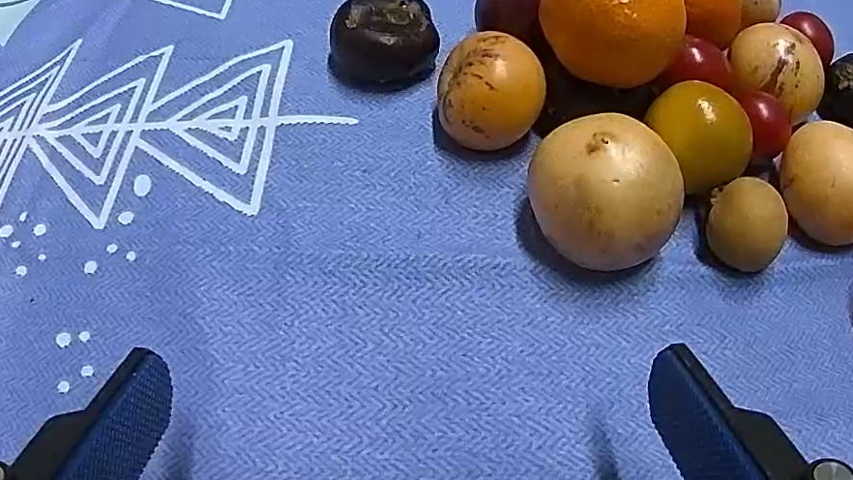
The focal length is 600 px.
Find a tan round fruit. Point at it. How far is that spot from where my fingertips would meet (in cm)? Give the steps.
Where the fingertips would meet: at (410, 339), depth ≈ 13.1 cm
Tan round fruit: at (604, 182), depth ≈ 14.8 cm
Forward = object depth − fingertip depth = 14.8 − 13.1 = 1.7 cm
Right of the fingertips ≈ 5.0 cm
Down from the fingertips ≈ -3.5 cm
Total distance = √(forward² + right² + down²) = √(1.7² + 5.0² + (-3.5)²) = 6.3 cm
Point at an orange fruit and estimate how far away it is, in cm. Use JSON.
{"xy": [610, 12], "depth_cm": 16.2}
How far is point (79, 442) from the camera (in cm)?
7.5
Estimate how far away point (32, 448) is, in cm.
7.2
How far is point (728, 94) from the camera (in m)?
0.175
